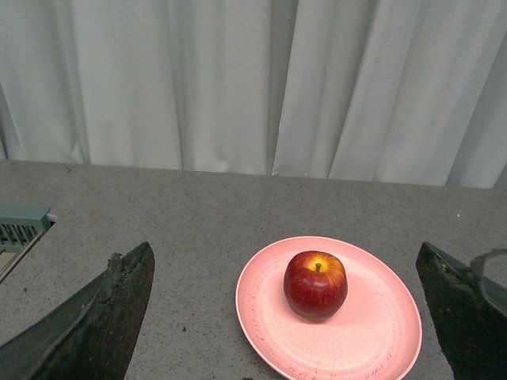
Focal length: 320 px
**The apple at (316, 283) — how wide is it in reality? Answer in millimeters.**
73mm

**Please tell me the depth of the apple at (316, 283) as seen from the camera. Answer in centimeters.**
35.5cm

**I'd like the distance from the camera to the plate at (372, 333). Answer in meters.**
0.382m

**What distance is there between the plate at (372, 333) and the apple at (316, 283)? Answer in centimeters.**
10.4cm

